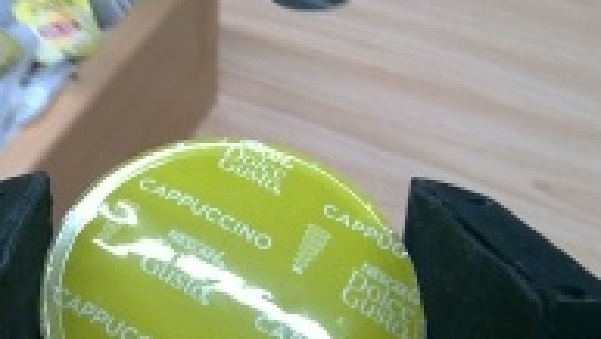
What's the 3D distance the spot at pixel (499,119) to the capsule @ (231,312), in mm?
250 millimeters

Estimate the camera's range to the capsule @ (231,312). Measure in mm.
78 millimeters

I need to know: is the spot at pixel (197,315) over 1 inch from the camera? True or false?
true

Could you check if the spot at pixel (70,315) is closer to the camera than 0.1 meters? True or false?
true

